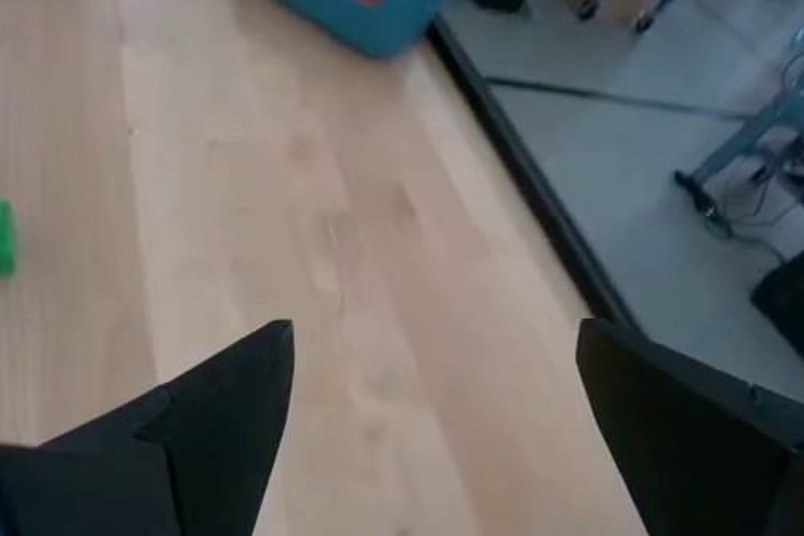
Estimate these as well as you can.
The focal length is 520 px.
fingertip move to the teal bin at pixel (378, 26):
Left by 1.8 cm, then up by 8.2 cm, then forward by 40.1 cm
